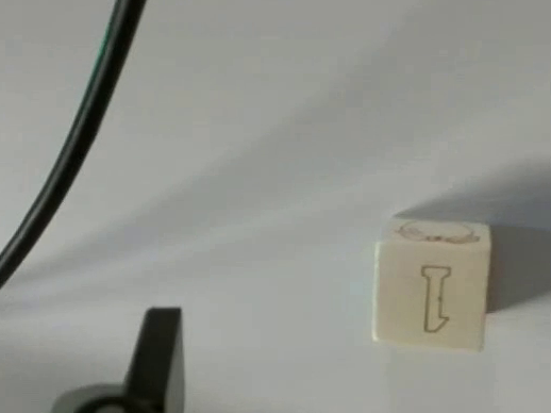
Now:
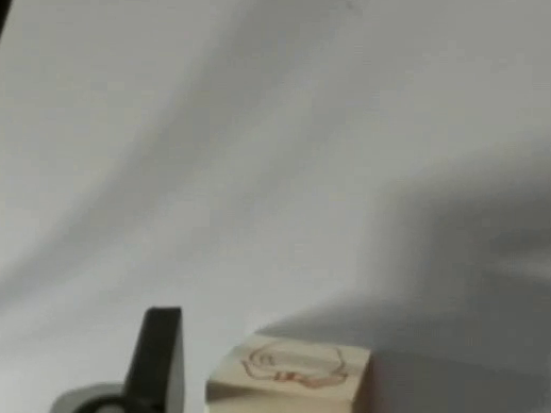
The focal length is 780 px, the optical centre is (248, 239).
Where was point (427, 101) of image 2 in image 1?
[538, 25]
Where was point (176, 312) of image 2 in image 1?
on the gripper
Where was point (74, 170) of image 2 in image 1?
[246, 92]
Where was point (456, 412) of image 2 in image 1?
out of view
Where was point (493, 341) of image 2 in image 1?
out of view
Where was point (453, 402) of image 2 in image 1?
out of view
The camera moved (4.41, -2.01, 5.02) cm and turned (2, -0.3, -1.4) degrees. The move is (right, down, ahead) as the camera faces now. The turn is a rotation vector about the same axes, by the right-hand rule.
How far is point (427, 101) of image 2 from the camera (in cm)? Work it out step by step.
Same point in image 1: (538, 25)
Lens distortion: small
Corrected for the turn = (538, 25) rotated by (-2, 0.3, 1.4) degrees = (545, 61)
Shift in x = 545 - 427 = 118 px
Pixels from centre = 545 - 248 = 297 px
Depth = (focal length × move right - pixels from centre × move ahead) / shift = (780 × 4.41 - 297 × 5.02) / 118 = (3439.8 - 1490.94) / 118 = 1948.86 / 118 = 16.5 cm
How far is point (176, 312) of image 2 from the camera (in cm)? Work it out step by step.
Same point in image 1: it moves with the camera, so can't triangulate
Estimated depth ≈ 15.2 cm
